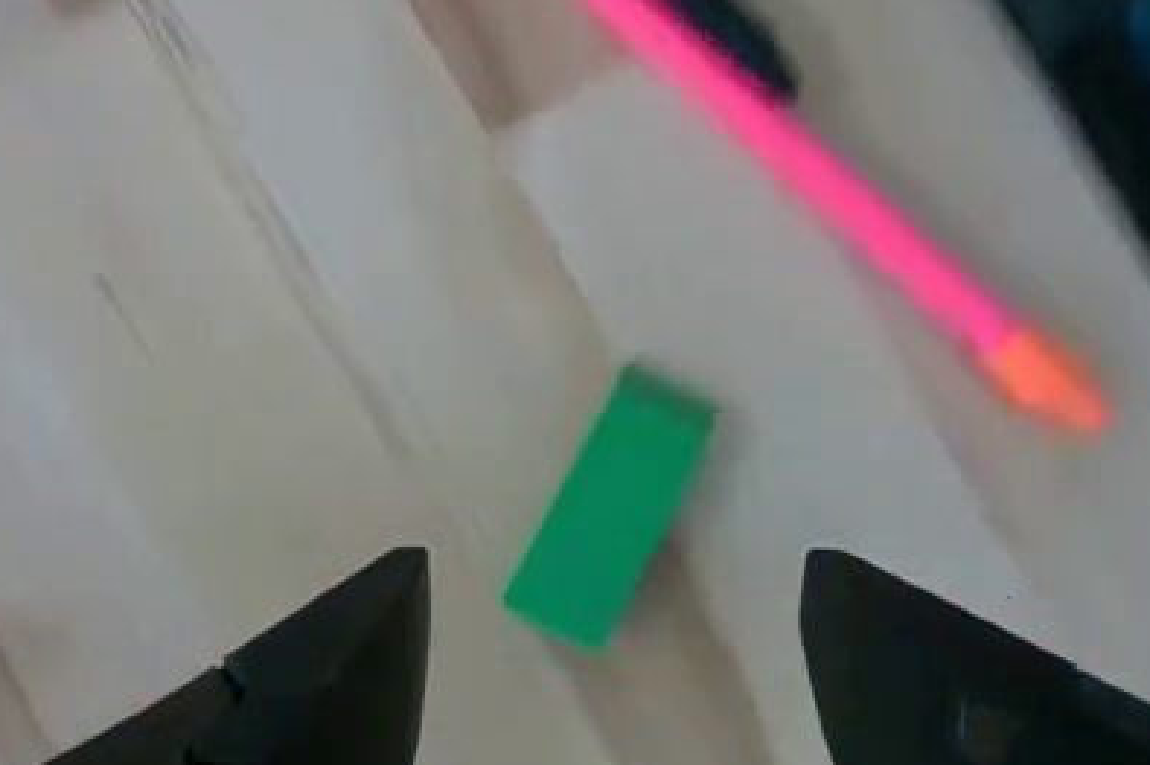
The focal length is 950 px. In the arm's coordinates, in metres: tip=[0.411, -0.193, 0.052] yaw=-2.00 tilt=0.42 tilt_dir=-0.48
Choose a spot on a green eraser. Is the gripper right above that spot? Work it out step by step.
Green eraser: pixel (609, 516)
Spot straight below the gripper: (599, 563)
Offset right in the image: about 0.002 m
Offset up in the image: about 0.008 m
Image right, in the arm's axes = (cos(yaw), sin(yaw)) = (cos(-2.00), sin(-2.00)) = (-0.416, -0.909)
Image up, in the arm's axes = (-sin(yaw), cos(yaw)) = (0.909, -0.416)
Move = offset right * image right + offset up * image up = 0.002 * (-0.416, -0.909) + 0.008 * (0.909, -0.416) = (0.006, -0.005) m
Goal = tip + move = (0.411, -0.193) + (0.006, -0.005) = (0.417, -0.198) m
Length of the move = sqrt(0.006^2 + (-0.005)^2) = 0.008 m
Lined up (within 0.02 m)? 0.008 < 0.02, so yes
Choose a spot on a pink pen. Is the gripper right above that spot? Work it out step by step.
Pink pen: pixel (1023, 362)
Spot straight below the gripper: (599, 563)
Offset right in the image: about 0.078 m
Offset up in the image: about 0.036 m
Image right, in the arm's axes = (cos(yaw), sin(yaw)) = (cos(-2.00), sin(-2.00)) = (-0.416, -0.909)
Image up, in the arm's axes = (-sin(yaw), cos(yaw)) = (0.909, -0.416)
Move = offset right * image right + offset up * image up = 0.078 * (-0.416, -0.909) + 0.036 * (0.909, -0.416) = (0.000, -0.086) m
Goal = tip + move = (0.411, -0.193) + (0.000, -0.086) = (0.411, -0.279) m
Length of the move = sqrt(0.000^2 + (-0.086)^2) = 0.086 m
Lined up (within 0.02 m)? 0.086 >= 0.02, so no
